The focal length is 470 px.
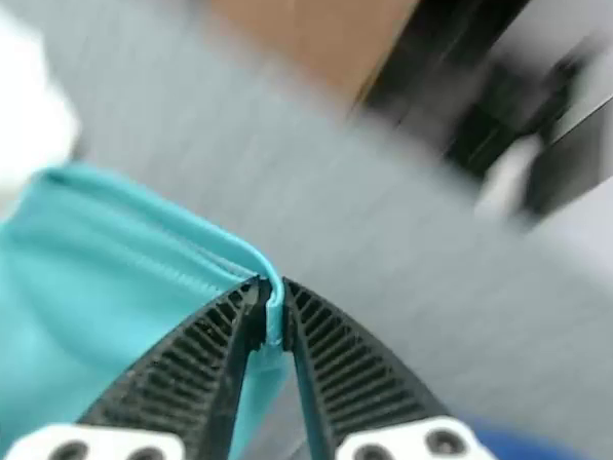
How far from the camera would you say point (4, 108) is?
432 millimetres

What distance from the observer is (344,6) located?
0.929 meters

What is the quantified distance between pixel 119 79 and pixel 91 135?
7.4 cm

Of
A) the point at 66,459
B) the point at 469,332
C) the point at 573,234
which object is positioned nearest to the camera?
the point at 66,459

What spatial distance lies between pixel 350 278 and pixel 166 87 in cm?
27.4

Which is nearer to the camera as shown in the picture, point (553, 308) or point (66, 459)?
point (66, 459)

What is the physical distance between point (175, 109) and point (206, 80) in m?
0.053

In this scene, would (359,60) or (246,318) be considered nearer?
(246,318)

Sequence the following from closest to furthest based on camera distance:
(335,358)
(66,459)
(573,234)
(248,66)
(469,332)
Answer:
1. (66,459)
2. (335,358)
3. (469,332)
4. (248,66)
5. (573,234)

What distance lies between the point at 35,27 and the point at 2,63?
2.26 inches

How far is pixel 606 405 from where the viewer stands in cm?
43.4

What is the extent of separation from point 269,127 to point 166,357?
41.4cm

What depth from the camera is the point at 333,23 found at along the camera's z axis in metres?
0.969

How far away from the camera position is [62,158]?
41.9 cm

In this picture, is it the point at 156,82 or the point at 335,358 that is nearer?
the point at 335,358

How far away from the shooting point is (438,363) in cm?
41.6

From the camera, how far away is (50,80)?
0.458 meters

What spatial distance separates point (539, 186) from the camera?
1.159 metres

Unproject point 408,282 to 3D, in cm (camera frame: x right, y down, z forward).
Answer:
(9.7, 5.0, 44.6)

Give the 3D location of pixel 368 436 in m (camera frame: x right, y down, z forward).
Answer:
(0.010, 0.034, 0.078)

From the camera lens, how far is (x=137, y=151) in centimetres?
44.3

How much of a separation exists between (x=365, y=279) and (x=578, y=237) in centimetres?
68.4

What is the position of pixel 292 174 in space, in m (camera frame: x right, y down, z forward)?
(-0.015, -0.057, 0.470)
